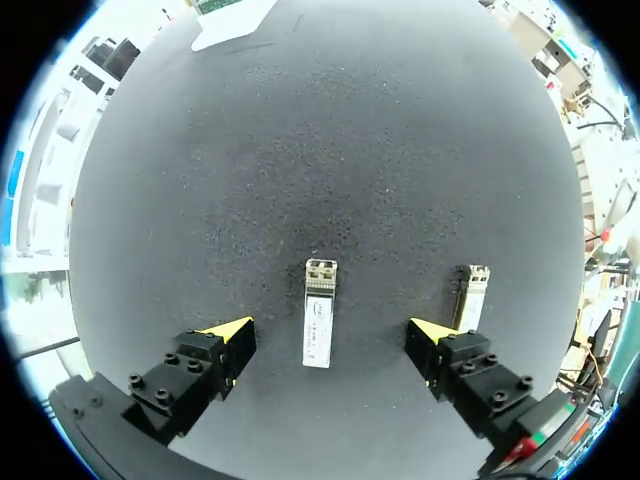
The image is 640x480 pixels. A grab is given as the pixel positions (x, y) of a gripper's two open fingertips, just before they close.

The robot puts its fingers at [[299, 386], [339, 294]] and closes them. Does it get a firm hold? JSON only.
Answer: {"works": false, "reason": "finger_hits_object"}

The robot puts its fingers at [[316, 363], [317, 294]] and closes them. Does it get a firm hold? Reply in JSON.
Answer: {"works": false, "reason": "finger_hits_object"}

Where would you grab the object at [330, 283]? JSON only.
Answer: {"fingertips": [[283, 310], [356, 318]]}

